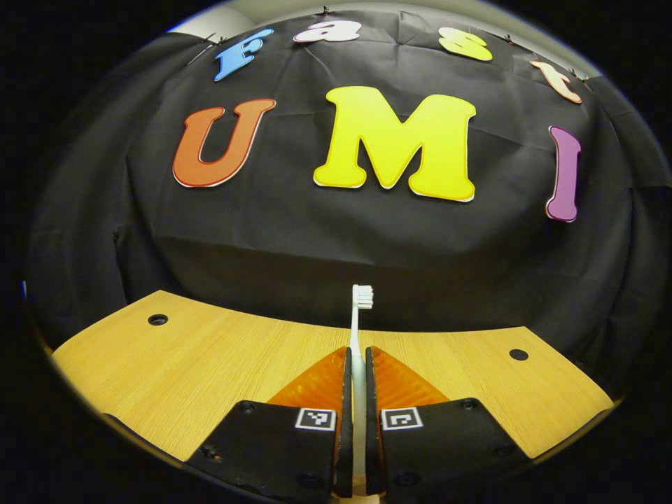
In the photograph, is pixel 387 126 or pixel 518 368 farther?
pixel 387 126

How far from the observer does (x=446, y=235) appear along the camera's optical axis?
16.12 inches

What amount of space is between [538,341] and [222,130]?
1.015m

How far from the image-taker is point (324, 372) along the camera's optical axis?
10.3 cm

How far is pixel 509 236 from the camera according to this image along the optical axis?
383 mm

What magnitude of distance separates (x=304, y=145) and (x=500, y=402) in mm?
666

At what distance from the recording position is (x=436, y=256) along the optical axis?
1.370ft

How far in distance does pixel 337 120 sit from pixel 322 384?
1.693 feet

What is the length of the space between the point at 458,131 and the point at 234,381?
2.244 ft

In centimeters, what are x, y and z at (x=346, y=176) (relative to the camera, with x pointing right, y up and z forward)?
(1.9, 17.5, 43.0)

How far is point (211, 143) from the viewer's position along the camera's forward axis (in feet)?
1.473

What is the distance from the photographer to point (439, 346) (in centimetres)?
38.8

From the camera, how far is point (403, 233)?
42.3cm

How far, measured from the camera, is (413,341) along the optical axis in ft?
1.354

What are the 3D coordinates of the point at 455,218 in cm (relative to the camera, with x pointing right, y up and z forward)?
(24.0, 8.0, 40.3)

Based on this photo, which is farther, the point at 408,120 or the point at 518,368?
the point at 408,120

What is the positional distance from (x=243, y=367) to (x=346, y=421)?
31.8 cm

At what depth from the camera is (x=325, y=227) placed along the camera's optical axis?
44.1 centimetres

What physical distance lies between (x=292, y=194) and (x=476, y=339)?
54.7 centimetres

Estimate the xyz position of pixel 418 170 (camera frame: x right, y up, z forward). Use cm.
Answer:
(16.5, 19.1, 40.6)
